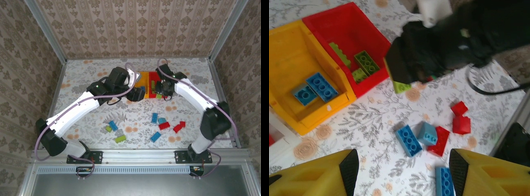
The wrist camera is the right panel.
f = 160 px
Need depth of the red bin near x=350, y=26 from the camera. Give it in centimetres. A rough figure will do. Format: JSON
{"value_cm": 39}

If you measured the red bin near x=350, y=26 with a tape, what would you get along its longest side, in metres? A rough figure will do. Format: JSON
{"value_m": 0.18}

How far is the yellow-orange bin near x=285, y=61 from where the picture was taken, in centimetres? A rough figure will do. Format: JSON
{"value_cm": 34}

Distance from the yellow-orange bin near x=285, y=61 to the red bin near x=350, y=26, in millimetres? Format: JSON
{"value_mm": 165}

